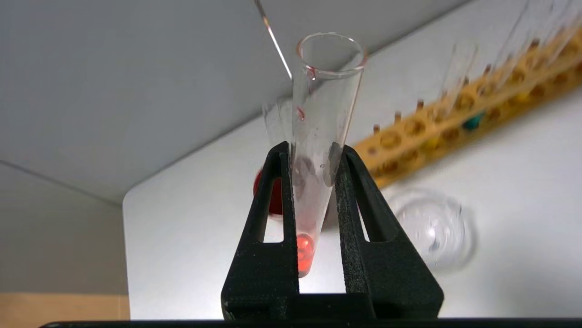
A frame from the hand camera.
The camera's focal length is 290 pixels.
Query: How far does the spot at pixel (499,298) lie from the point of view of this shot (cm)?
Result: around 30.7 cm
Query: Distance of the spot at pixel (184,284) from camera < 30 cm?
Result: no
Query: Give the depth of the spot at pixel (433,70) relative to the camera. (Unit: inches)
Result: around 17.9 in
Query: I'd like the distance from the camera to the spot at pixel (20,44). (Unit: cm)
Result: around 31.2 cm
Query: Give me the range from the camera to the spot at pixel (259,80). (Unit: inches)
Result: around 18.7 in
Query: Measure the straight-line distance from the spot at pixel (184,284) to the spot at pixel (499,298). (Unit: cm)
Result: around 40.3 cm
